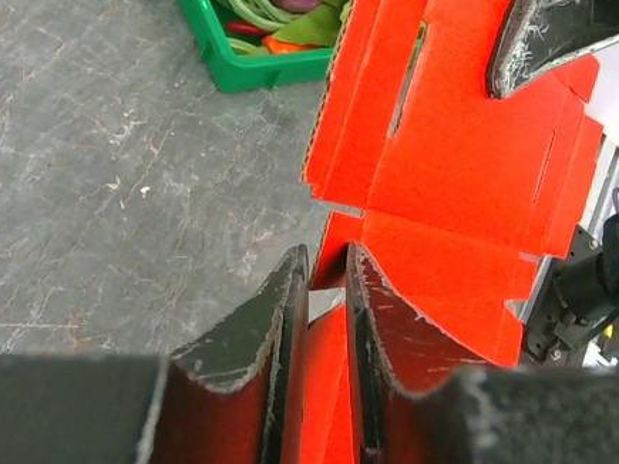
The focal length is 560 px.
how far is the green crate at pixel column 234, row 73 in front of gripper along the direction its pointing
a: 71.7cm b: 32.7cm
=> b
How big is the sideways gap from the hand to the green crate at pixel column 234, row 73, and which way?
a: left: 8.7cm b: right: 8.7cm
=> a
